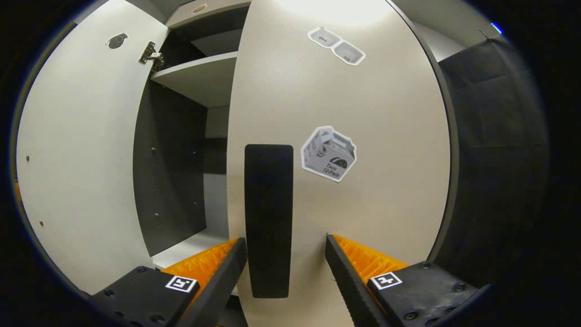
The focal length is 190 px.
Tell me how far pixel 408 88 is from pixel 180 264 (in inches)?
10.27

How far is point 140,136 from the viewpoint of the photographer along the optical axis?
0.26 metres

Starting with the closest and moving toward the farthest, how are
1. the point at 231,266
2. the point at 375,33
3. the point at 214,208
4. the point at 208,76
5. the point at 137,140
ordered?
the point at 231,266, the point at 375,33, the point at 137,140, the point at 208,76, the point at 214,208

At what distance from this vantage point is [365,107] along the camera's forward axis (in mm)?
146

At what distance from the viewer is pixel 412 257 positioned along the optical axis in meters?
0.15

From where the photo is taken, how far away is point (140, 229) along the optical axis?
0.23m

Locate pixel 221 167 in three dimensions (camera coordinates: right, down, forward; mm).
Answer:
(-199, 13, 494)

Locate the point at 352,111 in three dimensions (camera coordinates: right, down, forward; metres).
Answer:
(0.055, -0.052, 0.146)

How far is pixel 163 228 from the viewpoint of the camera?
31.4 cm

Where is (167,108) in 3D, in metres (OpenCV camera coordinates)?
(-0.285, -0.143, 0.332)

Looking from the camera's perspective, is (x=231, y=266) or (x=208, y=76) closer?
(x=231, y=266)

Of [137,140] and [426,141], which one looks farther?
[137,140]

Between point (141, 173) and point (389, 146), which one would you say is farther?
point (141, 173)

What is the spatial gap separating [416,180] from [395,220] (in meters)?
0.05

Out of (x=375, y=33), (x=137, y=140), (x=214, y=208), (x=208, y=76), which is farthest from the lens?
(x=214, y=208)

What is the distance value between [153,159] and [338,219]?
0.37m

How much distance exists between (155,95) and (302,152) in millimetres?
363

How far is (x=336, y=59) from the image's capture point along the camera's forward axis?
145mm

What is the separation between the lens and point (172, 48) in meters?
0.28

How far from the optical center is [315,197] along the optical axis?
14.9 centimetres

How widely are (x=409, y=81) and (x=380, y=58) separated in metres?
0.04

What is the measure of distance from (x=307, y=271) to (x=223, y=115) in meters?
0.49

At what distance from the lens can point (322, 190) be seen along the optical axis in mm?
149
